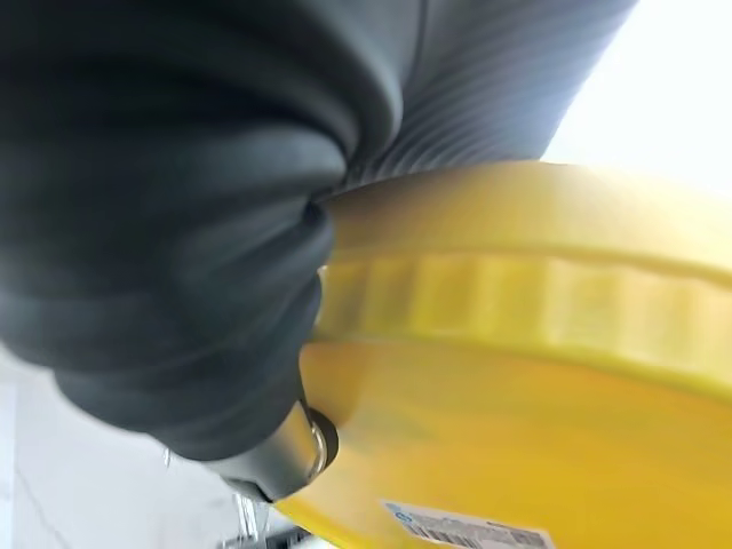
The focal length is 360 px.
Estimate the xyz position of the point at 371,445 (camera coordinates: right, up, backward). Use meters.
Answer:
(0.007, -0.050, -0.117)

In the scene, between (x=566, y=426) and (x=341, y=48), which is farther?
(x=566, y=426)

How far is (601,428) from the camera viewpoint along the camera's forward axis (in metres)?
0.079

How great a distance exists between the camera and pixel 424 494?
132mm

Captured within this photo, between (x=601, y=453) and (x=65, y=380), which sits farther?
(x=601, y=453)

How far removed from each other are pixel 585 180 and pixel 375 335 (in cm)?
5.2

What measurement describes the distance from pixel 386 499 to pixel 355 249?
0.113 meters

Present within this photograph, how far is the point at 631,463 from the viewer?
0.086 meters

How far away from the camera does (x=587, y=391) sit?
71 millimetres

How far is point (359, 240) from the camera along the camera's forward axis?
82 mm

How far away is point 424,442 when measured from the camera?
0.105 metres

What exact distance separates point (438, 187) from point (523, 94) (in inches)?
0.96

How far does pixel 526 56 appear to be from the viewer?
66mm

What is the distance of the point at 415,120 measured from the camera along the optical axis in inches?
2.96

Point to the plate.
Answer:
(538,389)

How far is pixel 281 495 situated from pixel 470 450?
5.6cm

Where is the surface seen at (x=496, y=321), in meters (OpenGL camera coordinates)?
(0.027, -0.005, -0.066)
